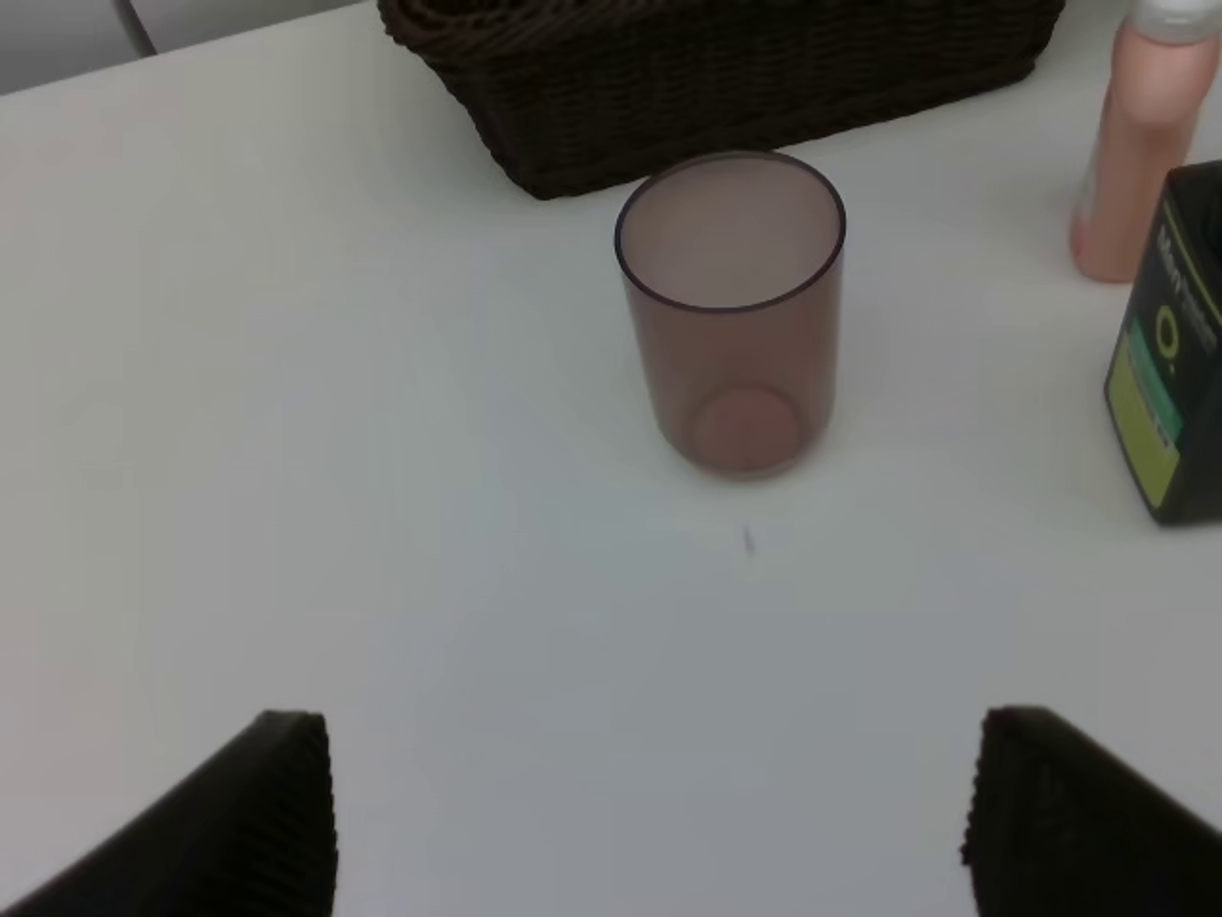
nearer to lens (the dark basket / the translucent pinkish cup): The translucent pinkish cup
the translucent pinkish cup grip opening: 6.2 centimetres
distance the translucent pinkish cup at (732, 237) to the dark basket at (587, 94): 10.4 centimetres
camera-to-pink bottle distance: 35.6 centimetres
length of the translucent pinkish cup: 10.3 centimetres
